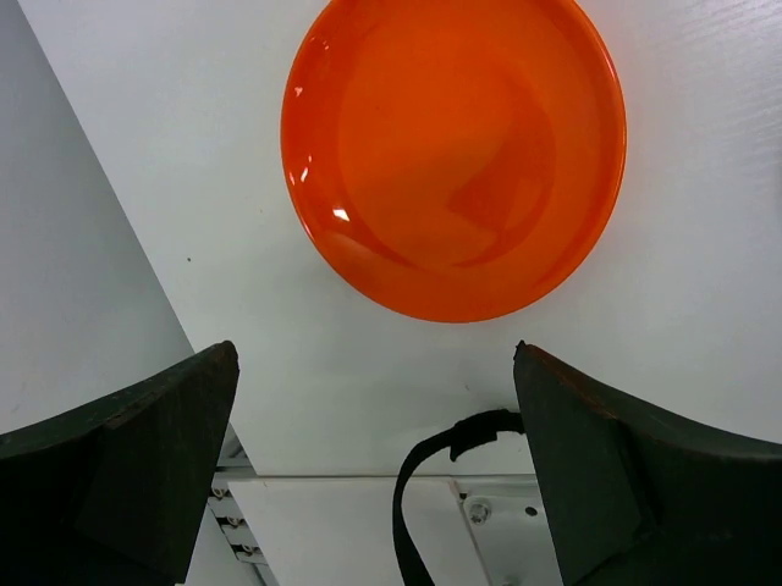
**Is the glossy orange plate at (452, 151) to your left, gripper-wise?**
No

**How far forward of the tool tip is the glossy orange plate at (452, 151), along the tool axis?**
10.0 centimetres

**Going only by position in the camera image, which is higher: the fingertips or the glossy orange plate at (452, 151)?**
The glossy orange plate at (452, 151)

